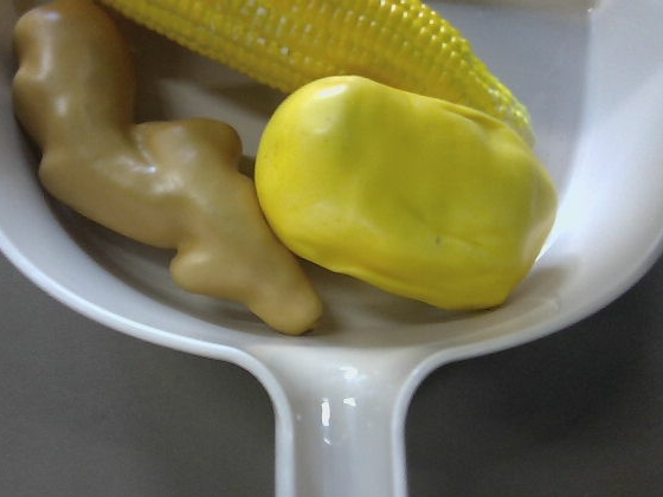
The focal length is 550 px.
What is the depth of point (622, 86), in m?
0.197
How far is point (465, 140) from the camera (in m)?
0.151
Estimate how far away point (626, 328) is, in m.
0.208
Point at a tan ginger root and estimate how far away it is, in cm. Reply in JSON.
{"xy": [165, 184], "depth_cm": 16.2}
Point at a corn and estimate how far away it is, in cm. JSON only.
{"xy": [288, 44], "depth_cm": 16.3}
